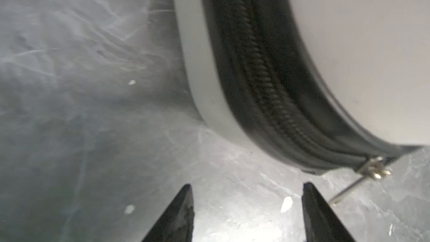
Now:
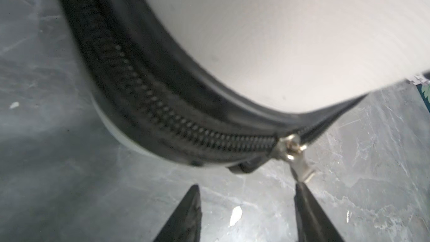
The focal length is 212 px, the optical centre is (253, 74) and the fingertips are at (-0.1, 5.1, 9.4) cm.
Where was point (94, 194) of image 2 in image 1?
[182, 162]
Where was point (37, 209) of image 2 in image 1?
[145, 166]
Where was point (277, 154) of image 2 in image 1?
[366, 171]
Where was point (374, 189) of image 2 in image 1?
[422, 210]
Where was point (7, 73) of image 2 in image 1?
[127, 56]
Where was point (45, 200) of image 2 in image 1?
[150, 160]
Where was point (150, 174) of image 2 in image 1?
[222, 154]
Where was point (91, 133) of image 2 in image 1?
[180, 112]
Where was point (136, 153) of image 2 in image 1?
[213, 135]
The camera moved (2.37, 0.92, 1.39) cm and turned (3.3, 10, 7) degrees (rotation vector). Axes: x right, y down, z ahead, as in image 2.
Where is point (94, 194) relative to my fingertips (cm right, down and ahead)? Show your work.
In image 1: (182, 162)
Lens distortion: small
Without the rotation = (182, 162) rotated by (-3.3, -10, -7) degrees = (149, 195)
Shift in x = 149 - 94 = 55 px
Pixels from centre = 149 - 253 = -104 px
Depth = (focal length · move right - pixels from centre · move ahead) / shift = (212 · 2.37 - (-104) · 1.39) / 55 = (502.44 - (-144.56)) / 55 = 647 / 55 = 11.8 cm
Right of the camera ≈ -8.8 cm
Down from the camera ≈ 6.2 cm
Offset = (right, down, depth) - fingertips = (-8.8, 6.2, 11.8) - (-0.1, 5.1, 9.4) = (-8.7, 1.1, 2.4) cm
Would the fingertips close on that exact spot? no
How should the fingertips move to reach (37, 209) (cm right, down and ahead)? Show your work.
In image 1: (145, 166)
Lens distortion: small
Without the rotation = (145, 166) rotated by (-3.3, -10, -7) degrees = (104, 209)
Shift in x = 104 - 37 = 67 px
Pixels from centre = 104 - 253 = -149 px
Depth = (focal length · move right - pixels from centre · move ahead) / shift = (212 · 2.37 - (-149) · 1.39) / 67 = (502.44 - (-207.11)) / 67 = 709.55 / 67 = 10.6 cm
Right of the camera ≈ -10.8 cm
Down from the camera ≈ 6.3 cm
Offset = (right, down, depth) - fingertips = (-10.8, 6.3, 10.6) - (-0.1, 5.1, 9.4) = (-10.7, 1.2, 1.2) cm
Would the fingertips close on that exact spot? no
